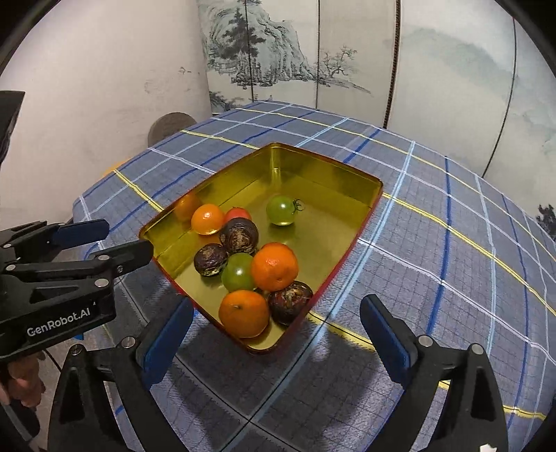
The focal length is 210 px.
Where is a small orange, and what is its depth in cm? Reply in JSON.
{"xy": [207, 220], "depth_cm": 22.5}
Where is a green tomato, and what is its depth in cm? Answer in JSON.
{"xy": [236, 273], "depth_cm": 17.4}
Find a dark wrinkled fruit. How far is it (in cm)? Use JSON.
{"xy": [209, 261], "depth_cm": 19.3}
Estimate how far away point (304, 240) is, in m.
0.236
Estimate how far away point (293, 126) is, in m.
0.474
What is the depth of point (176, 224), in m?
0.226
